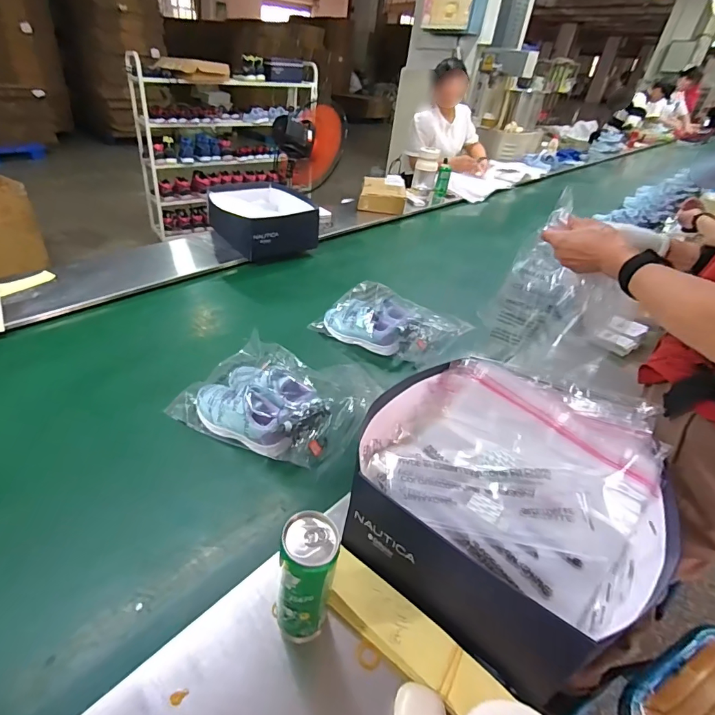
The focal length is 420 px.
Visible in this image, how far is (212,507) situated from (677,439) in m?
0.617

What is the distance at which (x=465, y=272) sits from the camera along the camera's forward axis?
4.144 ft

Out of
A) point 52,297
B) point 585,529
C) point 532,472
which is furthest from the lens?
point 52,297

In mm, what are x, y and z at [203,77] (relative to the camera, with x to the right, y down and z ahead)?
(-813, -1476, 2022)

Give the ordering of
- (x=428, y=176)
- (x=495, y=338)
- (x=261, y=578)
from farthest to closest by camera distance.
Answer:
(x=428, y=176)
(x=495, y=338)
(x=261, y=578)

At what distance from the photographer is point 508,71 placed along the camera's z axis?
236.2 centimetres

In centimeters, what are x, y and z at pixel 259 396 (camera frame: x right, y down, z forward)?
(-16.7, 6.2, 68.3)

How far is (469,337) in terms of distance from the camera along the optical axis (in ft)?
2.712

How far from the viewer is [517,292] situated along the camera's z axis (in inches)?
30.55

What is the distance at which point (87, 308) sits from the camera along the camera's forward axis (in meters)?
0.921

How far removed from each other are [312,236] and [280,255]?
0.120 metres

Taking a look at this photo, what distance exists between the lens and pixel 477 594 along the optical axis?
0.451 metres

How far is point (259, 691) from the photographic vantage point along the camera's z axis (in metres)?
0.421

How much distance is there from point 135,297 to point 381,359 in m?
0.624

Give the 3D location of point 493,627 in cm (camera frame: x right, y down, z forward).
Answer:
(13.2, 26.9, 45.6)

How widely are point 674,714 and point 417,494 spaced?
474 mm

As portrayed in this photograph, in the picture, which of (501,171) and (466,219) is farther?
(501,171)

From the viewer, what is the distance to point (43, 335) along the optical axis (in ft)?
2.724

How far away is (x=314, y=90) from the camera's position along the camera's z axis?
2.445 m

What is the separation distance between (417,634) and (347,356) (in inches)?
20.88

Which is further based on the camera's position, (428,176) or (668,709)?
(428,176)

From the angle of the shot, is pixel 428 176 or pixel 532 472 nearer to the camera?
pixel 532 472

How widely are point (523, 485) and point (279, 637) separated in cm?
36.4
